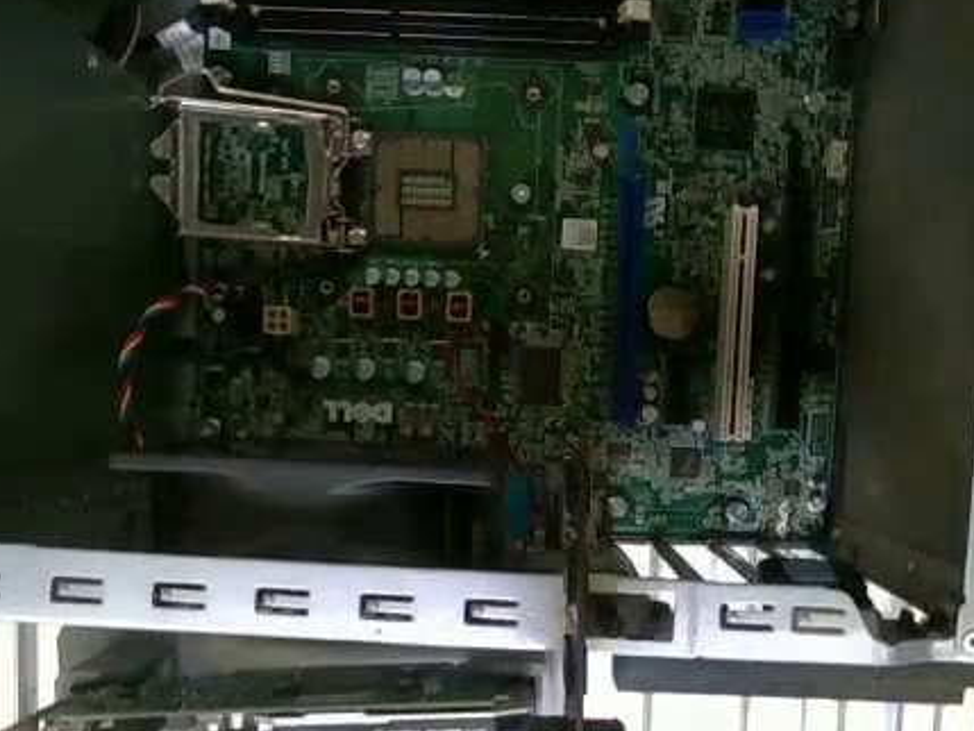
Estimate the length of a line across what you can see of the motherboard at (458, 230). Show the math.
Physical span ≈ 24.2 cm
Opposite edges: (185, 230), (845, 230)
Apparent span = 845 - 185 = 660 px
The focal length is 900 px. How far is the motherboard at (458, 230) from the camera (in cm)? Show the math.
Depth = focal length · physical span / apparent span = 900 · 24.2 / 660 = 33.0 cm
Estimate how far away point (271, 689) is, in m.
0.308
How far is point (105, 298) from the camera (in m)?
0.283
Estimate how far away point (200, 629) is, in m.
0.190
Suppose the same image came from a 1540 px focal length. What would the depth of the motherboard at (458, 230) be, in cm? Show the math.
Depth = focal length · physical span / apparent span = 1540 · 24.2 / 660 = 56.5 cm
